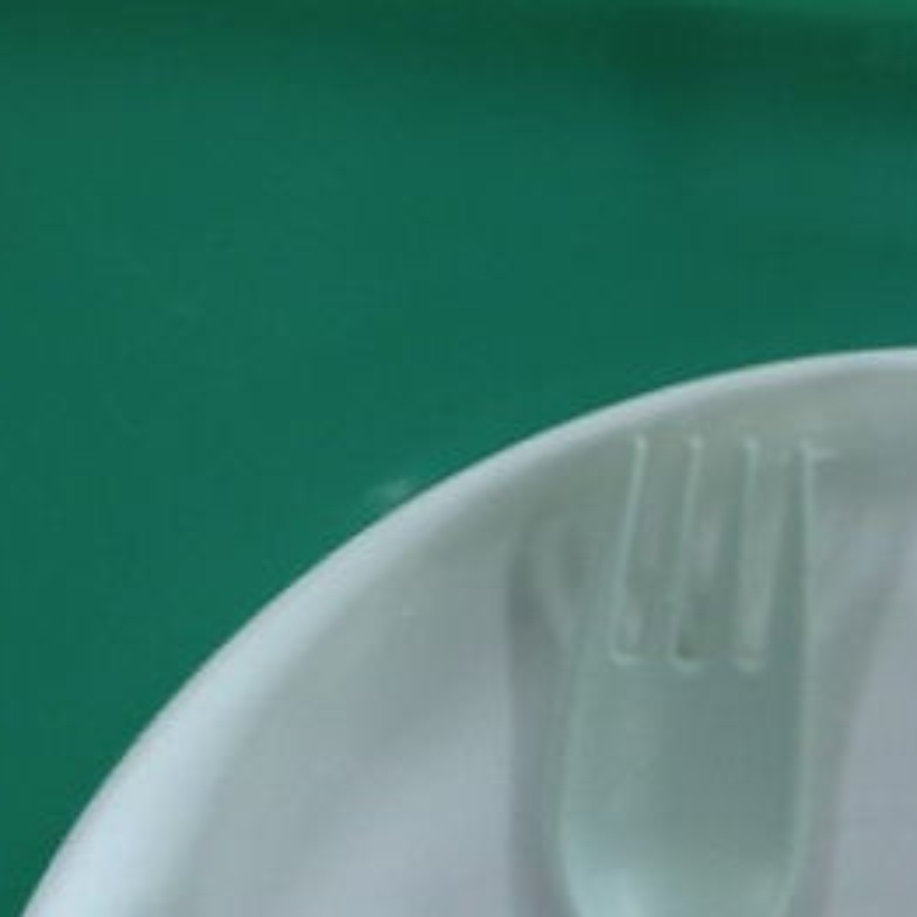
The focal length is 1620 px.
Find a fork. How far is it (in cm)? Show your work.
Pixel: (677, 824)
Opposite edges: (554, 777), (803, 780)
Size in pixels = √((803 − 554)² + (780 − 777)²) = 249 px
True size ≈ 2.4 cm
Distance = focal length × true size ÷ size in pixels = 1620 × 2.4 ÷ 249 = 15.6 cm
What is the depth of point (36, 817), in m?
0.166
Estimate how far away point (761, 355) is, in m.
0.168
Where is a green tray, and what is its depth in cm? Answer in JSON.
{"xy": [99, 85], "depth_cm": 16.5}
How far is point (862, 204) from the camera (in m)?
0.168
